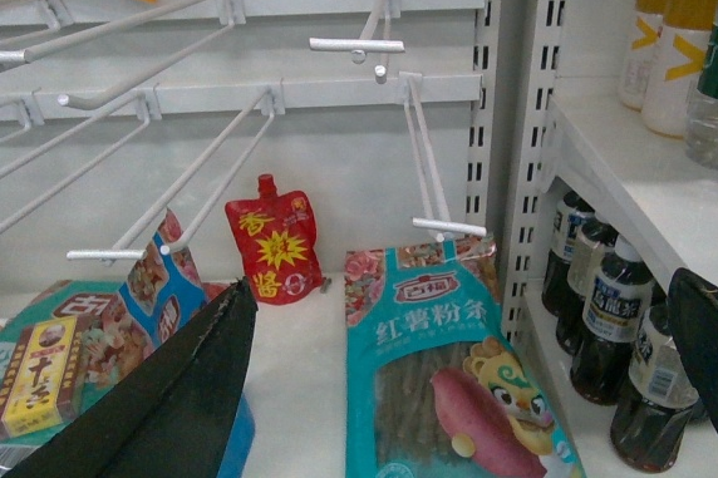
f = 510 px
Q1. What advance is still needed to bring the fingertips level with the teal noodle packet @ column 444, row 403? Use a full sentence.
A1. In the gripper's forward direction, the gap from the tips to the teal noodle packet @ column 444, row 403 measures 21.5 centimetres.

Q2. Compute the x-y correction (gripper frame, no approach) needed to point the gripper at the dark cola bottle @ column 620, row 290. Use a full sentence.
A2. The alignment correction needed for the dark cola bottle @ column 620, row 290 in the gripper frame is 19.6 centimetres right and 26.2 centimetres down.

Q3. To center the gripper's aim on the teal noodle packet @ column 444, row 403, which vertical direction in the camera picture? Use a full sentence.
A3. Judging by the wrist camera, the tool tip reaches alignment with the teal noodle packet @ column 444, row 403 by moving down.

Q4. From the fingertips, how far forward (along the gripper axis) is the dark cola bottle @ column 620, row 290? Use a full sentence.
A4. The dark cola bottle @ column 620, row 290 lies ahead of the gripper tips, along the gripper axis, by 29.3 centimetres.

